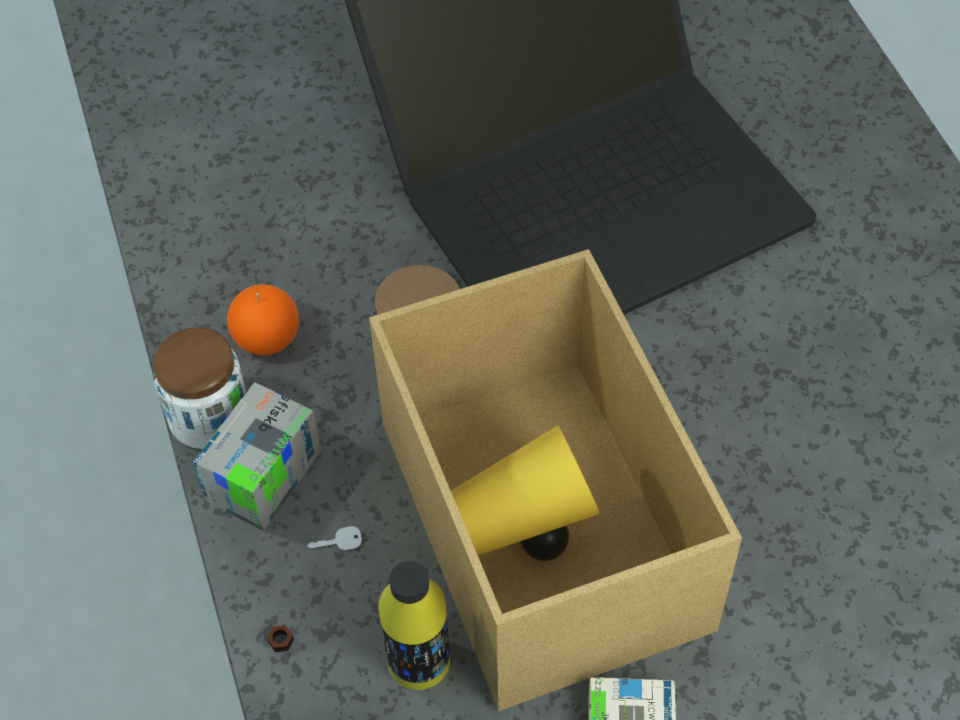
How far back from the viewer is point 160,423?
7.721ft

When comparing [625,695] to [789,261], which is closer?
[625,695]

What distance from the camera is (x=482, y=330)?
136.9cm

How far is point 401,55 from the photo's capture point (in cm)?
153.1

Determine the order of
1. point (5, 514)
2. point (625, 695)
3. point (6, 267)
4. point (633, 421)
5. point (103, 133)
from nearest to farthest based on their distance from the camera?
point (625, 695) < point (633, 421) < point (103, 133) < point (5, 514) < point (6, 267)

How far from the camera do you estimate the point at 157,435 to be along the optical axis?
2.34m

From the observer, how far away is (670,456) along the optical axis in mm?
1273

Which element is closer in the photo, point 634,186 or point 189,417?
point 189,417

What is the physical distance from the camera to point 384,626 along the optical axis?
1.22 metres

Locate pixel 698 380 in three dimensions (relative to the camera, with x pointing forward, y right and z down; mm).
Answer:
(1466, 206, 19)

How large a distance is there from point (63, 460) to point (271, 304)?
0.99 meters

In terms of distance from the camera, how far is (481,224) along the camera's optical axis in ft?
5.12

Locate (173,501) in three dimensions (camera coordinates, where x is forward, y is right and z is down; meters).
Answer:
(2.277, -0.450, 0.208)

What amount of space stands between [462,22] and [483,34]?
2.7 cm

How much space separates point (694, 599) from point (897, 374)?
1.182 feet

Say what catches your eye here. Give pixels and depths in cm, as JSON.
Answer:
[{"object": "jar", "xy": [197, 383], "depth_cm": 135.7}, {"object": "key", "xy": [342, 540], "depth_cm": 137.4}]

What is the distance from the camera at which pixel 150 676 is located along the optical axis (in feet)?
6.97

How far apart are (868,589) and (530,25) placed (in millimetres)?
653
